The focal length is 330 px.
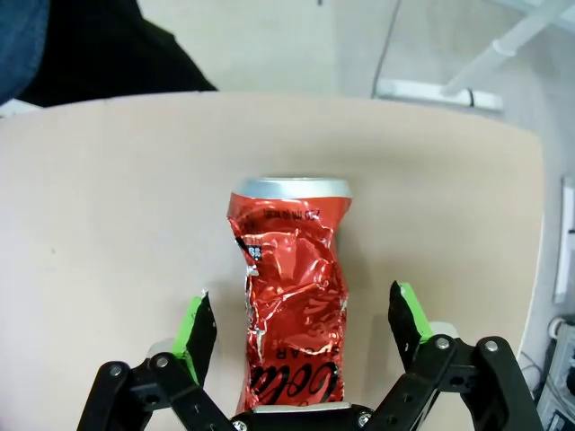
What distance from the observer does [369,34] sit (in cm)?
100.9

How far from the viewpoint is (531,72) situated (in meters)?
0.95

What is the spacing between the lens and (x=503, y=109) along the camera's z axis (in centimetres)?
97.3

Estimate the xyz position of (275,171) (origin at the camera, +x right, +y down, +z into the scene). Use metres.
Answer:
(-0.006, -0.025, 0.164)

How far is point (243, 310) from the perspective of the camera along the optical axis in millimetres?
168

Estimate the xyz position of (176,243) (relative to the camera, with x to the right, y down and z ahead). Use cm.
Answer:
(-6.0, 1.2, 16.9)

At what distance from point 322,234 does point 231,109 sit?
0.09m

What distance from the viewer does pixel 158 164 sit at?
0.553 ft

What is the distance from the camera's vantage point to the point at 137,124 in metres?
0.17

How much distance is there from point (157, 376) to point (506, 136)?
0.20 m

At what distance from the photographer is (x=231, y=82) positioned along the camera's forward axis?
105.1 centimetres

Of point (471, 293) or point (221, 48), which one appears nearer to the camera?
point (471, 293)

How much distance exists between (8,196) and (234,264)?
0.18 metres

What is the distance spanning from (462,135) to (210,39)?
3.777ft

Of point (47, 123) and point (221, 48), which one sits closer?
point (47, 123)

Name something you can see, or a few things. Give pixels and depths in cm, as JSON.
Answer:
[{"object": "crushed shiny red can", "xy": [292, 305], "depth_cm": 12.1}]

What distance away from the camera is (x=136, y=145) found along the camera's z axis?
0.554ft

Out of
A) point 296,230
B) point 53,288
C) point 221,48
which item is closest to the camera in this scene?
point 296,230
